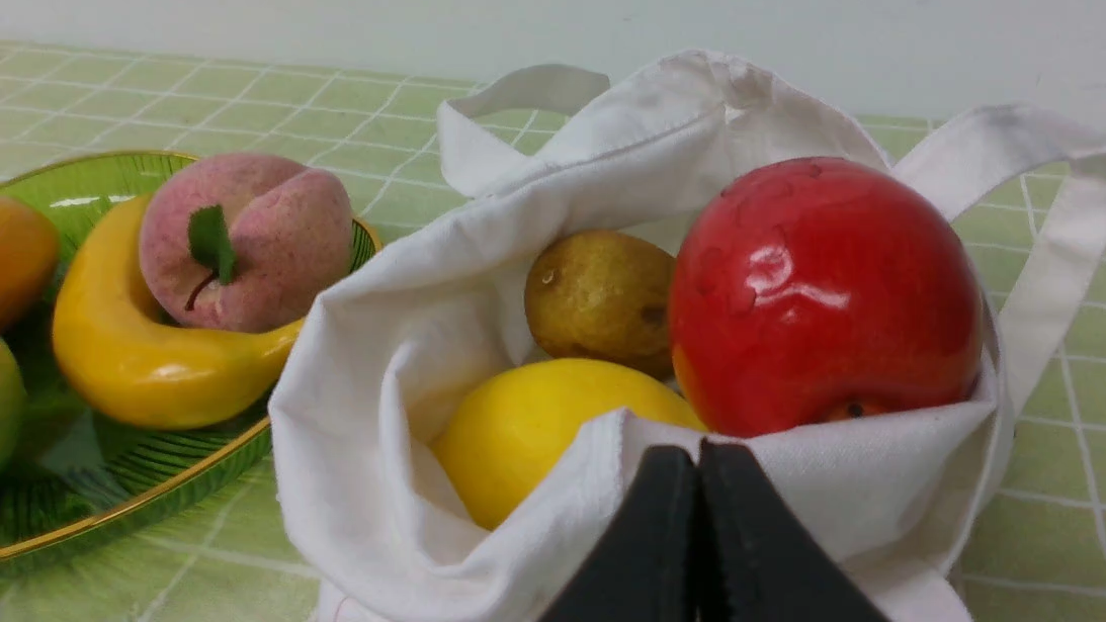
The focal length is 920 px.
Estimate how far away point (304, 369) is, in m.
0.24
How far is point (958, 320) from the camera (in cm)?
22.7
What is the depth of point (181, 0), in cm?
63.4
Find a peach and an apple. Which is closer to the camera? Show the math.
Peach: pixel (280, 198), depth: about 35.9 cm
Apple: pixel (825, 289), depth: about 21.7 cm
Comparison: 21.7 < 35.9
Closer: apple
